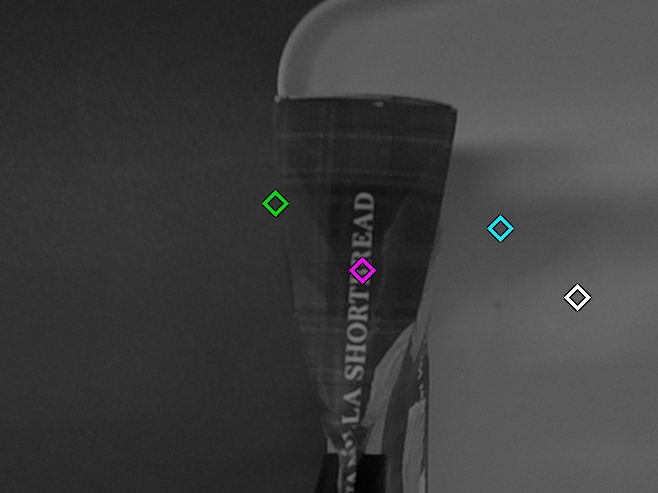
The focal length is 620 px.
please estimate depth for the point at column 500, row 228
250 mm
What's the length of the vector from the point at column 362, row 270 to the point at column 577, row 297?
155 mm
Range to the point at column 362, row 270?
131 mm
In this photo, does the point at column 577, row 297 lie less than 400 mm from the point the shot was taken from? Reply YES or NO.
YES
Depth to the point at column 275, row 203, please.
254 mm
